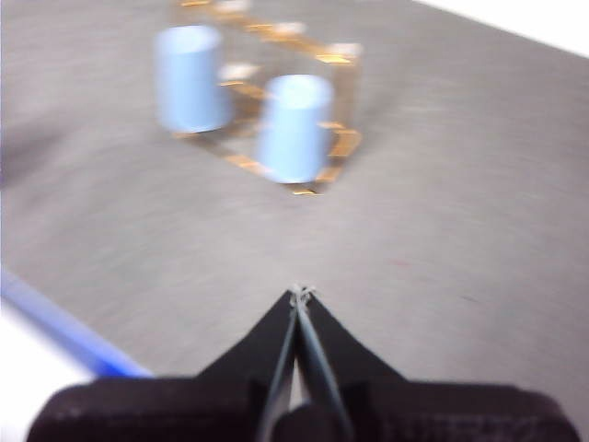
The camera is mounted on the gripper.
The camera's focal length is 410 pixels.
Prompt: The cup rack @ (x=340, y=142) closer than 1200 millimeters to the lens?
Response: Yes.

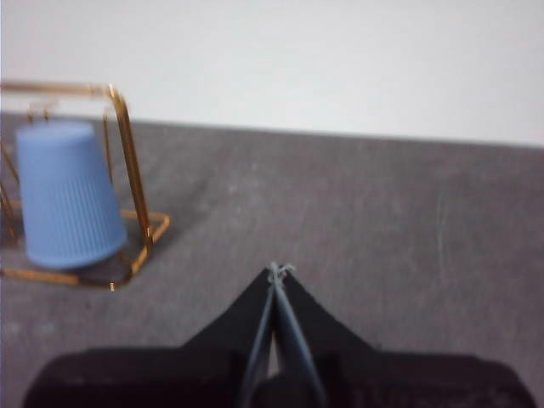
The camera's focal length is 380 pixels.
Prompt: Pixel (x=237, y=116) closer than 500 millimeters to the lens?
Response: No.

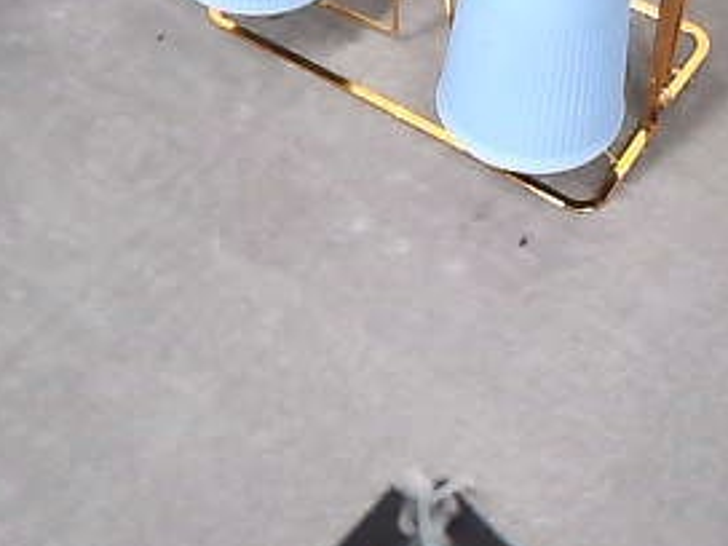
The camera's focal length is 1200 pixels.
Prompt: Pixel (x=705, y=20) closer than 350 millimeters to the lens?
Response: No.

